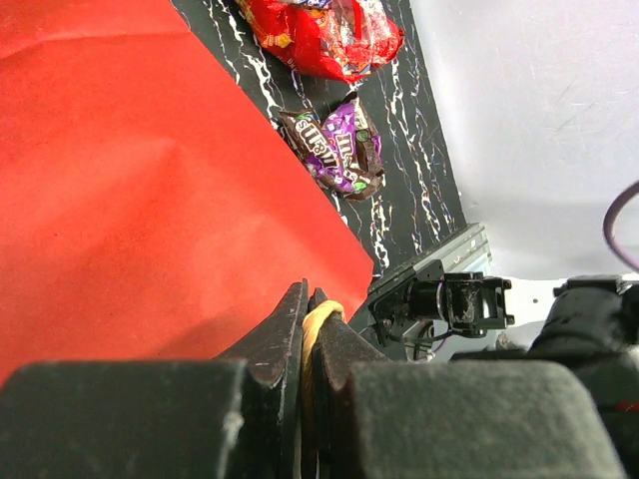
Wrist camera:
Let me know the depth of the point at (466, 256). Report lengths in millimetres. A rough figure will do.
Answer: 759
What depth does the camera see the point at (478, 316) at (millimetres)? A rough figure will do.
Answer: 511
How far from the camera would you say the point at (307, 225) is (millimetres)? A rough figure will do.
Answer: 233
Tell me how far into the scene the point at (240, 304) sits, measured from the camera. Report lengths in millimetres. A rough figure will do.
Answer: 177
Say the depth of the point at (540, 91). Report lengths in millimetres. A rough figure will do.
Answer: 648
